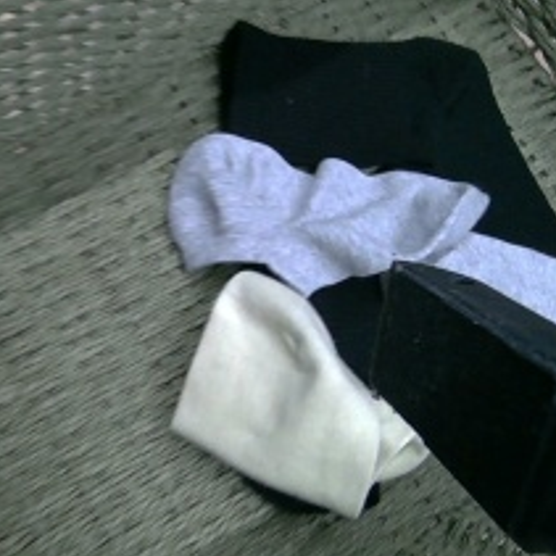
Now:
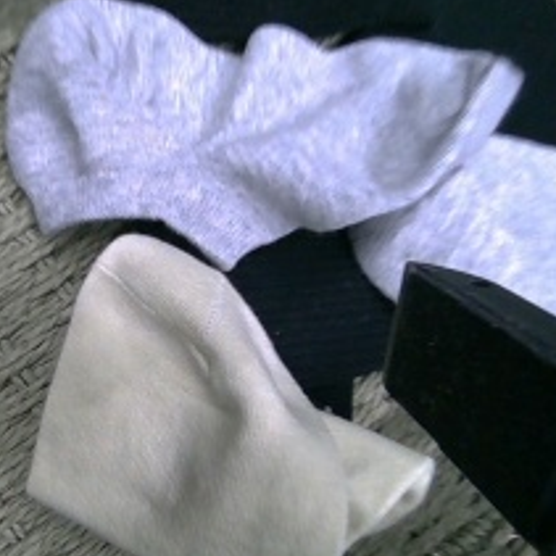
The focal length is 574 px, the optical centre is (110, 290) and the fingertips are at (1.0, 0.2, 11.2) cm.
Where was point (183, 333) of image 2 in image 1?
[281, 326]
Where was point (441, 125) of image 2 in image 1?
[439, 222]
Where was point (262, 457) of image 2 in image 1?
[328, 397]
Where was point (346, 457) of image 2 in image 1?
[379, 411]
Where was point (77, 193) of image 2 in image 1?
[214, 246]
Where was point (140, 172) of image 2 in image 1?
[254, 236]
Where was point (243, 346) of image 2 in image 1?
[318, 335]
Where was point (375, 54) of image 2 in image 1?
[398, 179]
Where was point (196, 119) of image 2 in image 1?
[287, 208]
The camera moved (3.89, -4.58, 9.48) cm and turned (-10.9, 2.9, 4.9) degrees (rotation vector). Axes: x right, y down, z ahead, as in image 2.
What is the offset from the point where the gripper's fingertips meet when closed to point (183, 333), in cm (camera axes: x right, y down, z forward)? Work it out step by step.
Match in image 1: (281, 326)
Lens distortion: small
Without the rotation = (281, 326) rotated by (10.9, -2.9, -4.9) degrees = (249, 203)
Parallax in y = 203 - 333 = -130 px
Pixels from centre = 203 - 290 = -87 px
Depth = (focal length · move down - pixels from centre · move ahead) / parallax = (574 · (-4.58) - (-87) · 9.48) / (-130) = (-2628.92 - (-824.76)) / (-130) = -1804.16 / (-130) = 13.9 cm
Right of the camera = (x - centre x) · depth / focal length = (183 - 110) · 13.9 / 574 = 1.8 cm
Down from the camera = (y - centre y) · depth / focal length = (333 - 290) · 13.9 / 574 = 1.0 cm
From the fingertips = (right, down, depth) - fingertips = (1.8, 1.0, 13.9) - (1.0, 0.2, 11.2) = (0.8, 0.8, 2.7) cm
Between the fingers? no
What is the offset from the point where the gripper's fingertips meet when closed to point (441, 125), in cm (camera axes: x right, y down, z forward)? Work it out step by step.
Match in image 1: (439, 222)
Lens distortion: small
Without the rotation = (439, 222) rotated by (10.9, -2.9, -4.9) degrees = (404, 83)
Parallax in y = 83 - 125 = -42 px
Pixels from centre = 83 - 290 = -207 px
Depth = (focal length · move down - pixels from centre · move ahead) / parallax = (574 · (-4.58) - (-207) · 9.48) / (-42) = (-2628.92 - (-1962.36)) / (-42) = -666.56 / (-42) = 15.9 cm
Right of the camera = (x - centre x) · depth / focal length = (441 - 110) · 15.9 / 574 = 9.2 cm
Down from the camera = (y - centre y) · depth / focal length = (125 - 290) · 15.9 / 574 = -4.6 cm
From the fingertips = (right, down, depth) - fingertips = (9.2, -4.6, 15.9) - (1.0, 0.2, 11.2) = (8.2, -4.8, 4.7) cm
Between the fingers? no
